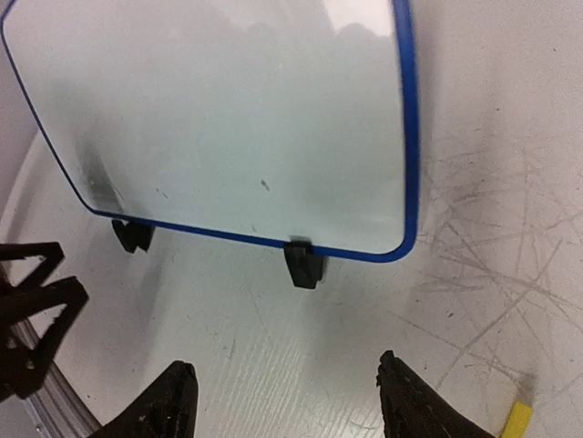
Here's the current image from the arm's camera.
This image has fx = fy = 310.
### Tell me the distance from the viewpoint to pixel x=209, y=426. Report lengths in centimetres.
Approximately 18.5 centimetres.

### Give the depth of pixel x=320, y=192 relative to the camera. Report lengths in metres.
Approximately 0.135 metres.

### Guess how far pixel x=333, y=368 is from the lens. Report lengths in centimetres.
Approximately 16.9 centimetres.

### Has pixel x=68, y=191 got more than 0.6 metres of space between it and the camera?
Nope.

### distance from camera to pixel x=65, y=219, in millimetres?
Approximately 334 millimetres.

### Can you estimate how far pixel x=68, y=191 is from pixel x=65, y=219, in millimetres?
Approximately 42 millimetres.

